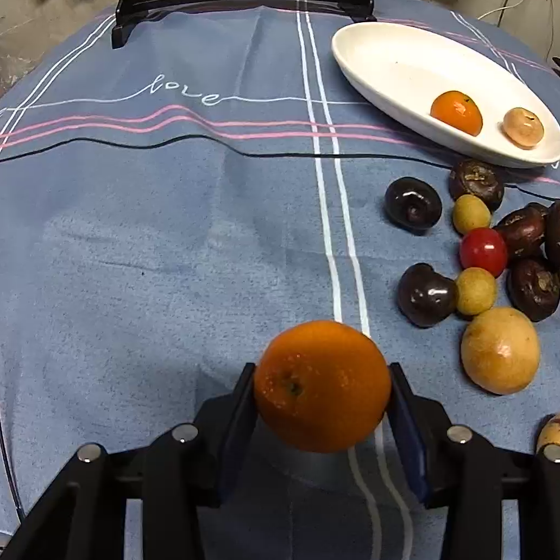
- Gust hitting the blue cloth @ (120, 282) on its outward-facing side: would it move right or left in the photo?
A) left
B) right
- B
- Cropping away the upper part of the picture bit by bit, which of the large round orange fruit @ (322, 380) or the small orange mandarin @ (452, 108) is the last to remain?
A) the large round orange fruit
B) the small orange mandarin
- A
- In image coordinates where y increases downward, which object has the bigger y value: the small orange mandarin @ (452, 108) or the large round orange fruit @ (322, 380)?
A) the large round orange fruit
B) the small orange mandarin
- A
